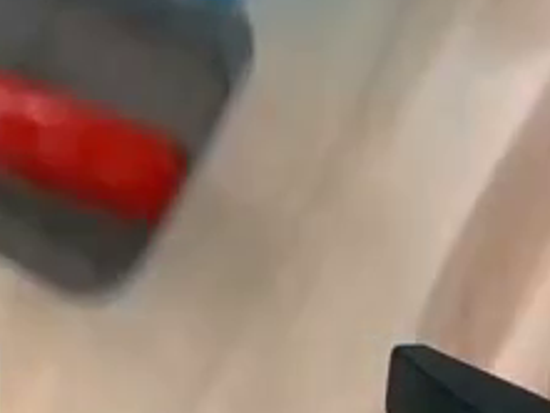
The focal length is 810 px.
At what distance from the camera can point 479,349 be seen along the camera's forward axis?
0.401 metres

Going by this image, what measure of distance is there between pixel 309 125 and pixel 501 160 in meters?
0.090

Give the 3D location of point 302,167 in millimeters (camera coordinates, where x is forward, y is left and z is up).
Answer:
(406, -11, 18)

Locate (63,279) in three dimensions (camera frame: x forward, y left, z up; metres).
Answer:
(0.328, 0.089, -0.031)

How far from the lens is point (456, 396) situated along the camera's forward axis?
0.091 metres

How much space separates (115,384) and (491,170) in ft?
0.686

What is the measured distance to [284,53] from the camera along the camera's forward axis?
409mm

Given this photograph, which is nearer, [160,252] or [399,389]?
[399,389]

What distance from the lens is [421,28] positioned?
0.410m

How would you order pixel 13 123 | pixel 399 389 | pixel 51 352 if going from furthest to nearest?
pixel 51 352
pixel 13 123
pixel 399 389

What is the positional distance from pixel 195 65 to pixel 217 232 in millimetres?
84

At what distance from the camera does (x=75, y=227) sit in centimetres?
36.4

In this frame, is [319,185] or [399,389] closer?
[399,389]

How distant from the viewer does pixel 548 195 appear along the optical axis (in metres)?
0.406

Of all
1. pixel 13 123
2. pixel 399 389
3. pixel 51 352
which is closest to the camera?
pixel 399 389

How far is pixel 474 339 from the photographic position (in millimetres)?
401

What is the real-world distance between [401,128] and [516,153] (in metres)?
0.053

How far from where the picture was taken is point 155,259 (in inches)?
15.84

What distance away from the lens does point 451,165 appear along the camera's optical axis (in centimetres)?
40.6

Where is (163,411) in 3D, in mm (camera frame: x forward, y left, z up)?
(398, 57, -103)

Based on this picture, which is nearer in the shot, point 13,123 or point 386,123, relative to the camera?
point 13,123

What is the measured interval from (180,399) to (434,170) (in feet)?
0.544

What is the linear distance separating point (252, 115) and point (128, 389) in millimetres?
151
